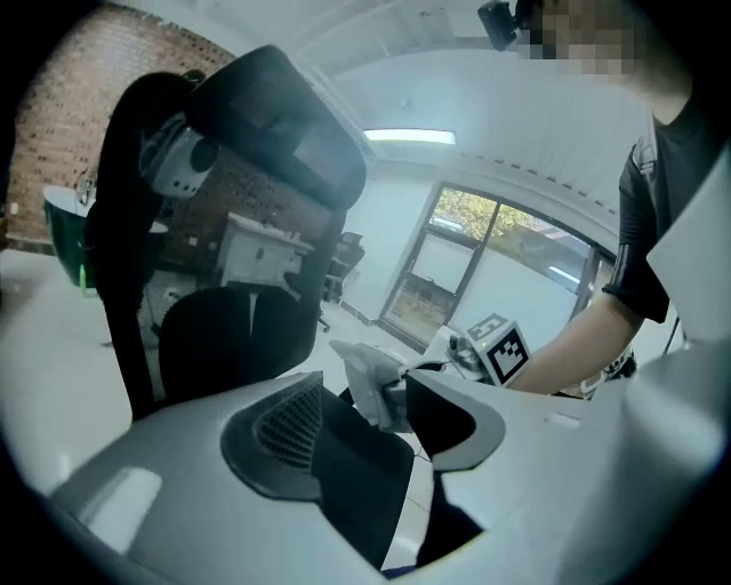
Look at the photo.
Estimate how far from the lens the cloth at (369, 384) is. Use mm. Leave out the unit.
201
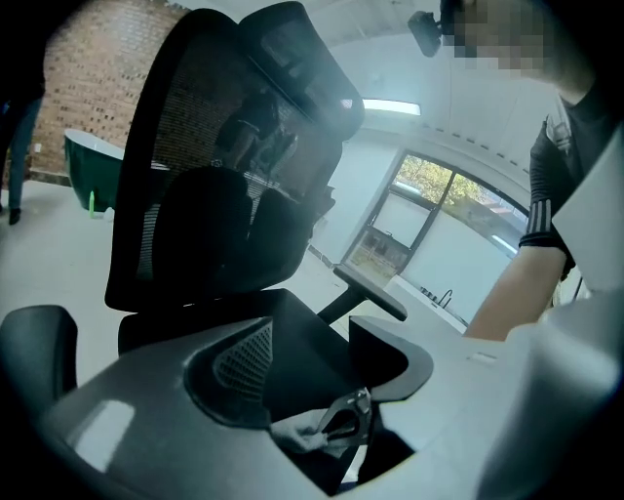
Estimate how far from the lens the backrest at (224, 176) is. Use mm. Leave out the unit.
220
